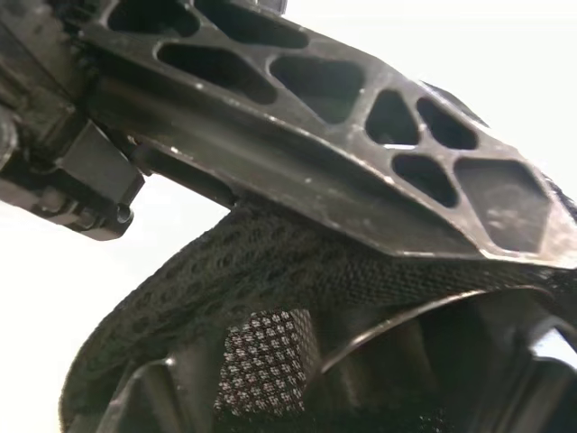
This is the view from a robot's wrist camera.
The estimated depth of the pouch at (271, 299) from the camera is 63 mm.
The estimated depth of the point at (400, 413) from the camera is 84 mm.
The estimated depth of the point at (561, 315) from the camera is 60 mm.
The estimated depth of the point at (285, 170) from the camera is 62 mm.
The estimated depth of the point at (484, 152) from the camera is 64 mm.
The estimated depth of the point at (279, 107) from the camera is 60 mm.
